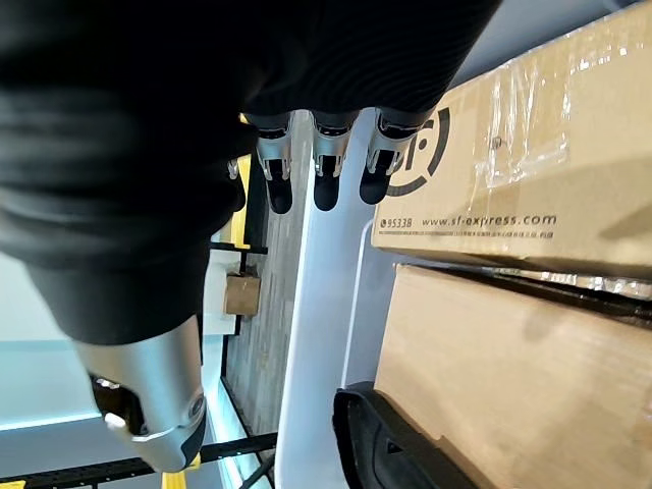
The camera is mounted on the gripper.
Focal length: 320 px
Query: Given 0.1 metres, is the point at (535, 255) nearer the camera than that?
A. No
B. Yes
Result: A
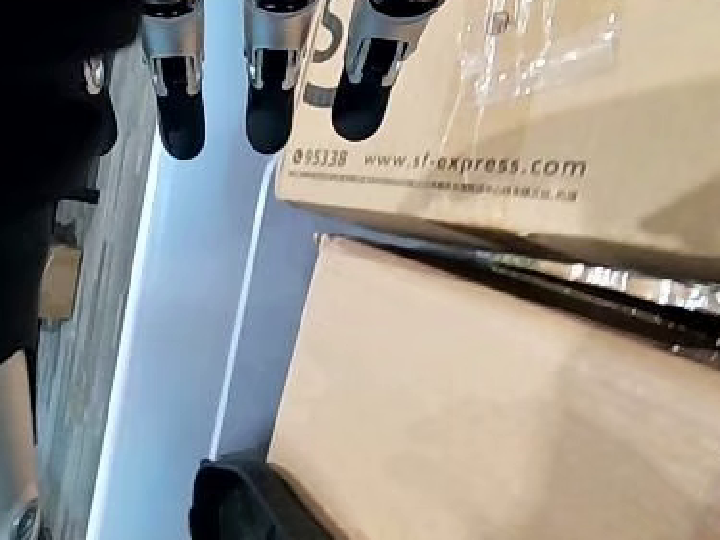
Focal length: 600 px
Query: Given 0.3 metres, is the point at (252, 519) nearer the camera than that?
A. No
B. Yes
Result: A
